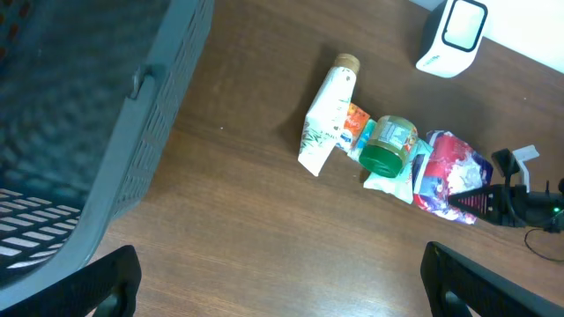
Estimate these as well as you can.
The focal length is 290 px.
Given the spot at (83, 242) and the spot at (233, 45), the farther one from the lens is the spot at (233, 45).
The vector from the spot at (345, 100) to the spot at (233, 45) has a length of 21.5 cm.
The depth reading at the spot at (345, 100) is 47.8 cm.
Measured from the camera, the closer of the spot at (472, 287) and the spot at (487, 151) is the spot at (472, 287).
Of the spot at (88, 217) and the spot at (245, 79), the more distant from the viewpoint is the spot at (245, 79).
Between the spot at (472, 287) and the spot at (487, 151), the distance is 63.1 cm.
